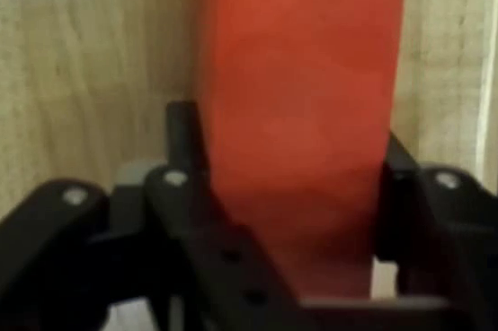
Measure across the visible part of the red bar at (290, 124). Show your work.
Real size ≈ 3.9 cm
Edges: (202, 122), (388, 128)
Size in the image = √((388 − 202)² + (128 − 122)²) = 186 px
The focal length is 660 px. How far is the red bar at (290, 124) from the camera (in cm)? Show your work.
Depth = focal length × real size ÷ size in the image = 660 × 3.9 ÷ 186 = 13.8 cm
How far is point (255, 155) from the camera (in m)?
0.14
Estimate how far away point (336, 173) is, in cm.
14.0
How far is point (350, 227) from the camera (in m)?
0.14
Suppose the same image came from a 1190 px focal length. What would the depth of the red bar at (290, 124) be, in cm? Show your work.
Depth = focal length × real size ÷ size in the image = 1190 × 3.9 ÷ 186 = 25.0 cm
